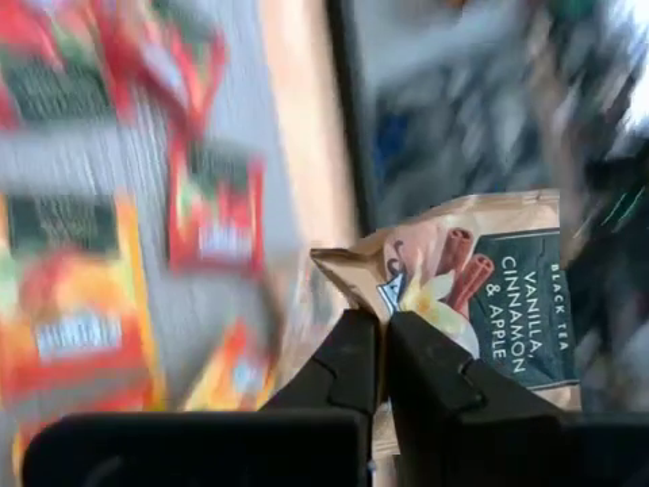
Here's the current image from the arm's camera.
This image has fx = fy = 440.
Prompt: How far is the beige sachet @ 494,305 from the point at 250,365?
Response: 0.179 m.

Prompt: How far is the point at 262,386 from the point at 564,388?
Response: 0.187 m.

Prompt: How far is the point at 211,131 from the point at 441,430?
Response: 0.230 m.

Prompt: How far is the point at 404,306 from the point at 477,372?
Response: 0.039 m.

